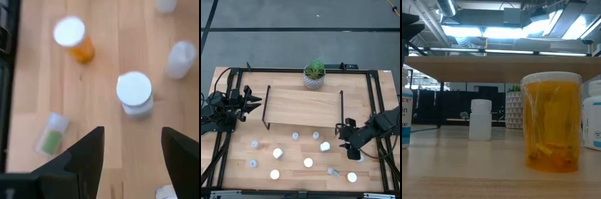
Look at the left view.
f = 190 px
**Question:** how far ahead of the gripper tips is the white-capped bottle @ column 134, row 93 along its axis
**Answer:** approximately 0.099 meters

